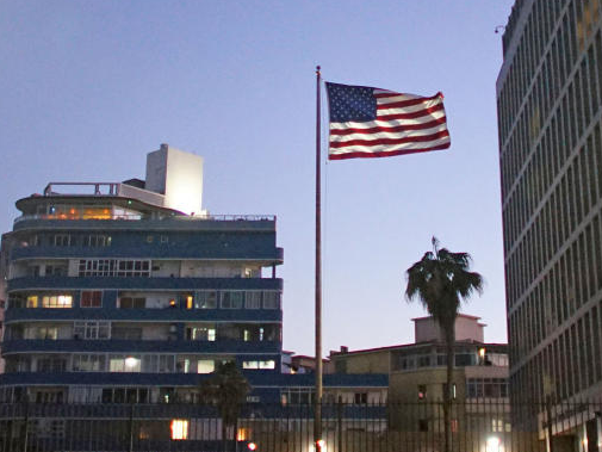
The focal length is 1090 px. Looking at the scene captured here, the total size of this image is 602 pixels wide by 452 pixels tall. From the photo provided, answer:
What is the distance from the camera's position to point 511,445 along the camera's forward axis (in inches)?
2859

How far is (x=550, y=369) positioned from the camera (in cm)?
6503

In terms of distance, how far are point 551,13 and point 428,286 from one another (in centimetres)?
2034

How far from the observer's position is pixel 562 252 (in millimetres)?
60605

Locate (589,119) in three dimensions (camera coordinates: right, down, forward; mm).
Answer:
(14153, -5178, 52399)

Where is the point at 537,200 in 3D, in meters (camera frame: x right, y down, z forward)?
(15.09, -1.59, 68.91)

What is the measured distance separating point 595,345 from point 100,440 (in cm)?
4260

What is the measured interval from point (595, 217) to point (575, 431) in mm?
12397

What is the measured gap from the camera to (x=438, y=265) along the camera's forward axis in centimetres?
7267

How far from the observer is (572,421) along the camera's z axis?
57364 mm

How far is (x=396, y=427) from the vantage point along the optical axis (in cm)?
8080

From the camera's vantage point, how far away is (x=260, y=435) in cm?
2661

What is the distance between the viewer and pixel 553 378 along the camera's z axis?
63904 millimetres

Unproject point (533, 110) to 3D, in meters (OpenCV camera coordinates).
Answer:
(14.94, -7.40, 68.81)

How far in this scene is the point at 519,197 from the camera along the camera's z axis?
76.0 meters

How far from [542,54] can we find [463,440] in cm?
2323
